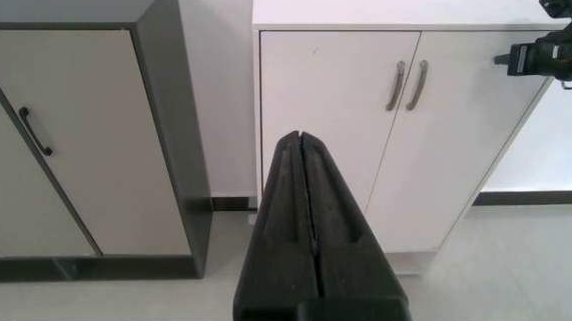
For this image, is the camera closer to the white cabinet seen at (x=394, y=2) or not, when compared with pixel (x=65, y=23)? no
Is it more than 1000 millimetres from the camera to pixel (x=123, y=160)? no
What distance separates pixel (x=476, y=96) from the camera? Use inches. about 21 inches
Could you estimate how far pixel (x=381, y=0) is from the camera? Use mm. about 525 millimetres
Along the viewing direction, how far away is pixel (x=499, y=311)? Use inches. about 35 inches
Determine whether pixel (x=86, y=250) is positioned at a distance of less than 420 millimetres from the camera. no
